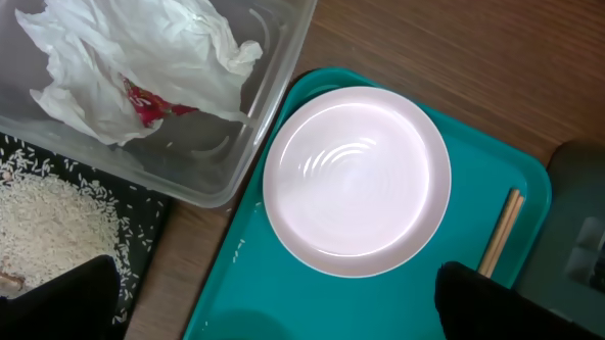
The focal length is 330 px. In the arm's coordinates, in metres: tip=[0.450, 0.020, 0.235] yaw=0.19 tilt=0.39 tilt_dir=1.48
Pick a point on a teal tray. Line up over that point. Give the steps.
Teal tray: pixel (270, 299)
Where the gripper would land: (251, 173)
Gap right in the image ~ 0.020 m
Gap up in the image ~ -0.132 m
Image right, in the arm's axes = (cos(yaw), sin(yaw)) = (cos(0.19), sin(0.19)) = (0.982, 0.189)
Image up, in the arm's axes = (-sin(yaw), cos(yaw)) = (-0.189, 0.982)
Move = gap right * image right + gap up * image up = 0.020 * (0.982, 0.189) + (-0.132) * (-0.189, 0.982) = (0.045, -0.126) m
Goal = tip + move = (0.450, 0.020) + (0.045, -0.126) = (0.495, -0.106) m
Distance to move = sqrt(0.045**2 + (-0.126)**2) = 0.134 m
Lined up before moving (within 0.02 m)? 0.134 >= 0.02, so no
